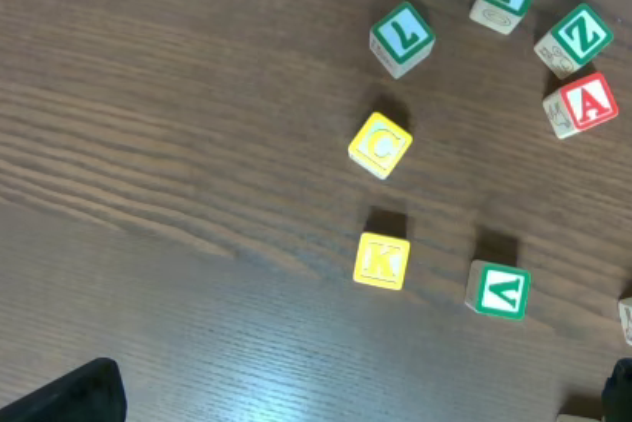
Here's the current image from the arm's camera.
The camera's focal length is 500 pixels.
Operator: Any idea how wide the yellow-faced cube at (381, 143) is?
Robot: Approx. 3.0 centimeters
